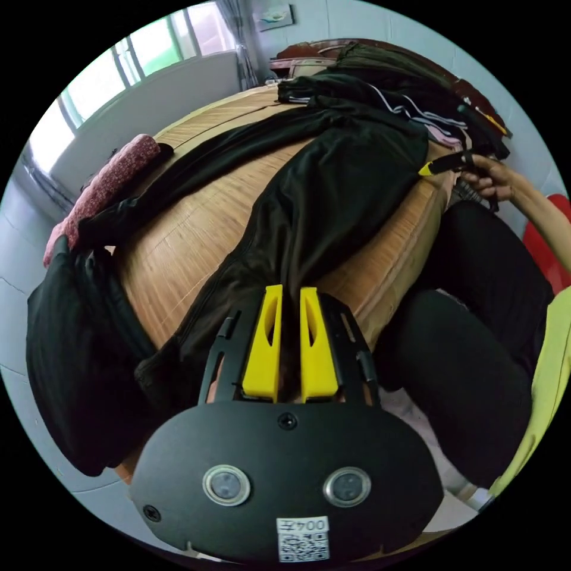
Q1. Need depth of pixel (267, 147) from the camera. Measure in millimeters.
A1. 299 mm.

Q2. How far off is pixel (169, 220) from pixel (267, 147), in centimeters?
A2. 26.8 cm.

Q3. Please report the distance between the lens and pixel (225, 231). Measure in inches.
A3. 9.4 in.

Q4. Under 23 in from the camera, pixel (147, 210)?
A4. Yep.

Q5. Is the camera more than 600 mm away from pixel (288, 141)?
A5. Nope.

